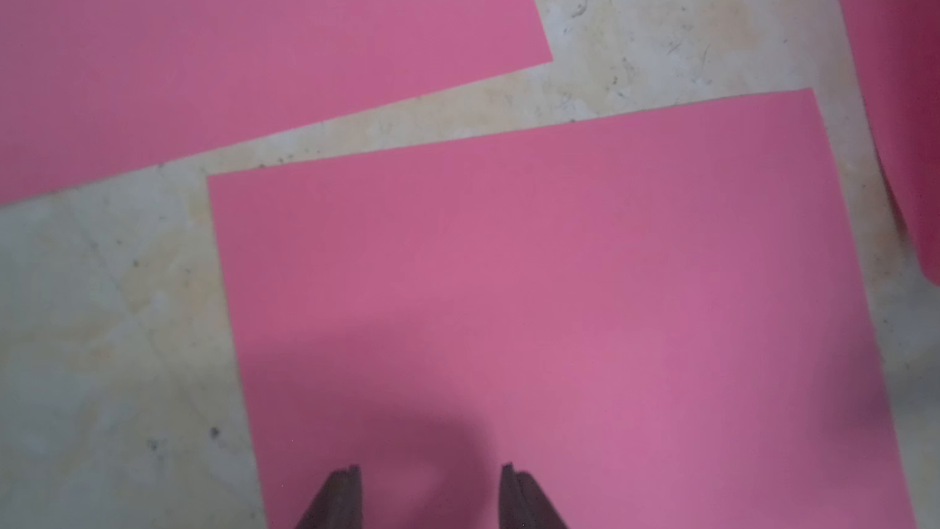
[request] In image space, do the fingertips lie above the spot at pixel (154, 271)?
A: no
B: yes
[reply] A
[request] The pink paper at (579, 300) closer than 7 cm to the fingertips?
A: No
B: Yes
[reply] B
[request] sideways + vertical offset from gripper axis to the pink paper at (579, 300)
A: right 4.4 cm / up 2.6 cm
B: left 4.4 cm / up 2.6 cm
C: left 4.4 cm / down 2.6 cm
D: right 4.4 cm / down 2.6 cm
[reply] A
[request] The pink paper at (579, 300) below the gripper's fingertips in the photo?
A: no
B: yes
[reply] A
